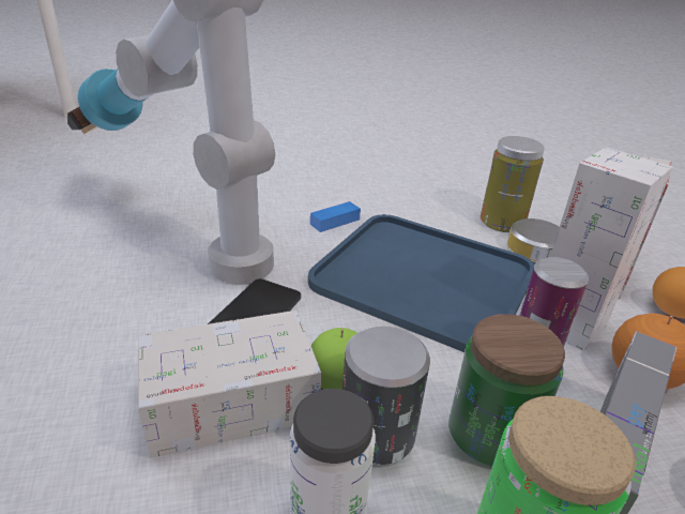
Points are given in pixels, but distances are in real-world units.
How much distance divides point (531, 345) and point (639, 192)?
0.205m

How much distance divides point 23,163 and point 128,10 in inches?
70.40

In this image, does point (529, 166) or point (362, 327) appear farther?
point (529, 166)

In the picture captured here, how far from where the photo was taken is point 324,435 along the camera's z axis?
0.364 meters

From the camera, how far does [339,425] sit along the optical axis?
37.2cm

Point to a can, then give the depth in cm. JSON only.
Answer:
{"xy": [532, 238], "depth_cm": 78.5}

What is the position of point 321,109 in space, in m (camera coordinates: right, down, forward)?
(-0.054, -0.378, 1.358)

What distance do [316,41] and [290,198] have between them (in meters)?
1.365

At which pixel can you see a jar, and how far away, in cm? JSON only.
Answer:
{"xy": [560, 462], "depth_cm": 32.4}

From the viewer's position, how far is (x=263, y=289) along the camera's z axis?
691mm

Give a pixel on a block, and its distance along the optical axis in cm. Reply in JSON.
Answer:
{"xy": [335, 216], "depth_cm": 84.1}

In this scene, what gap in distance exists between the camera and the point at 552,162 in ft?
3.728

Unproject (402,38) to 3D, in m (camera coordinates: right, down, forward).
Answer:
(0.254, -0.918, 2.220)

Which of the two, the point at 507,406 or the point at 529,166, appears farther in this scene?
the point at 529,166

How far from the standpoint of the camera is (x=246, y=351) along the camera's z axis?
508mm

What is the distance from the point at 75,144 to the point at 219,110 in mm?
640

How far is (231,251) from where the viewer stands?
0.701 metres

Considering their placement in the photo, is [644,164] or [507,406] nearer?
[507,406]

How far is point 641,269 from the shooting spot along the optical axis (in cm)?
79.4

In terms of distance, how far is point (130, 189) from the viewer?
0.931 meters
